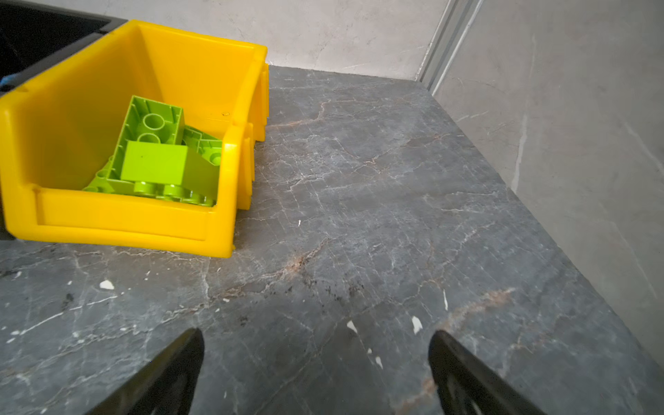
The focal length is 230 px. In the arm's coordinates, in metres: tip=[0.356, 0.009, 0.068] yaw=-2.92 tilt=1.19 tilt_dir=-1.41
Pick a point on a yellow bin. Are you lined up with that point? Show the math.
Yellow bin: pixel (122, 220)
Spot straight below the gripper: (300, 367)
Gap right in the picture ≈ -0.111 m
Gap up in the picture ≈ 0.061 m
Picture right, in the arm's axes = (cos(yaw), sin(yaw)) = (cos(-2.92), sin(-2.92)) = (-0.976, -0.220)
Picture up, in the arm's axes = (-sin(yaw), cos(yaw)) = (0.220, -0.976)
Move = gap right × picture right + gap up × picture up = -0.111 × (-0.976, -0.220) + 0.061 × (0.220, -0.976) = (0.122, -0.035) m
Target = tip + move = (0.356, 0.009) + (0.122, -0.035) = (0.478, -0.026) m
Length of the move = √(0.122² + (-0.035)²) = 0.127 m
Lined up (within 0.02 m)? 0.127 ≥ 0.02, so no
